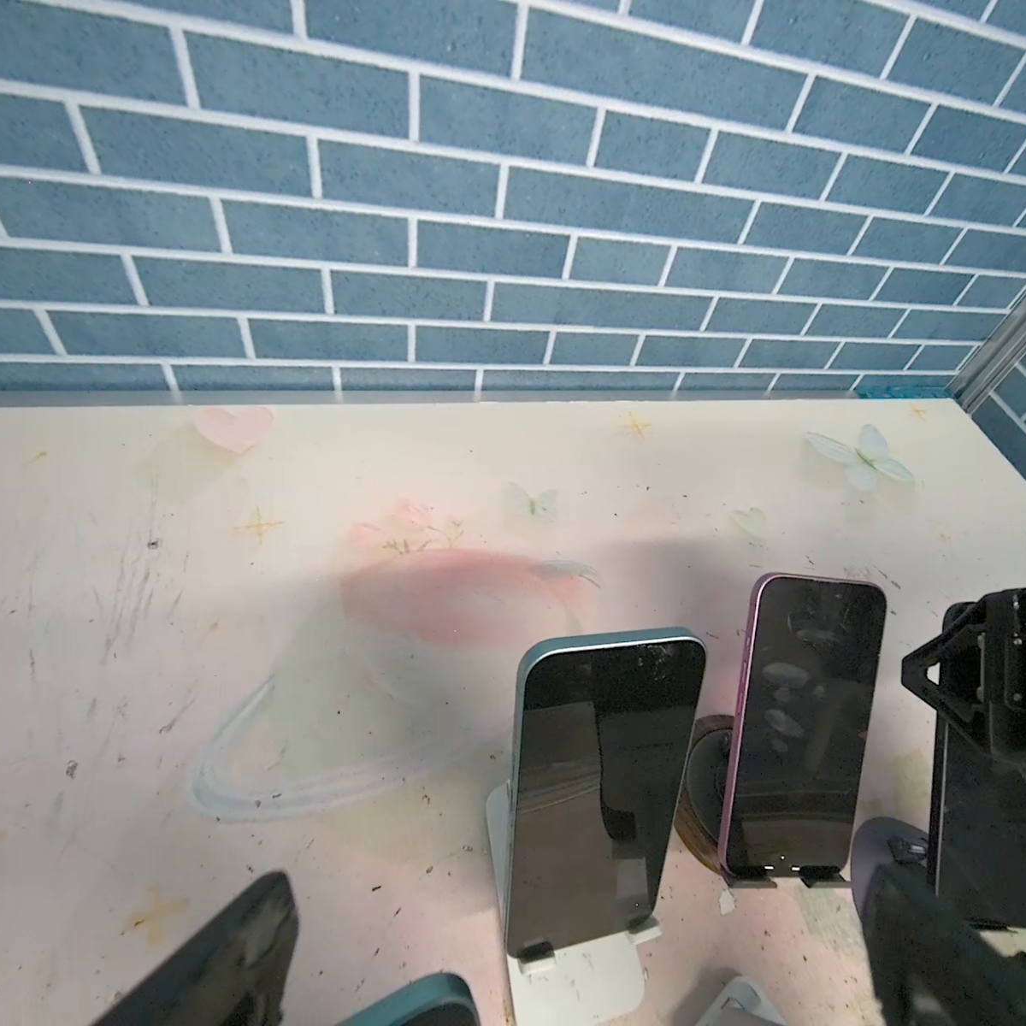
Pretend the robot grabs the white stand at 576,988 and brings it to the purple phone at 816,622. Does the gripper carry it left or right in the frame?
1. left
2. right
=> 2
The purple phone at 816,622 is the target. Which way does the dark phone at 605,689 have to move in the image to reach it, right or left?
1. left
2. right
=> 2
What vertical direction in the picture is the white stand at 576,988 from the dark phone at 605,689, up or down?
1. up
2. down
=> 2
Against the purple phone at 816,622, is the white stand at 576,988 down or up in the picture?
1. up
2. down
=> 2
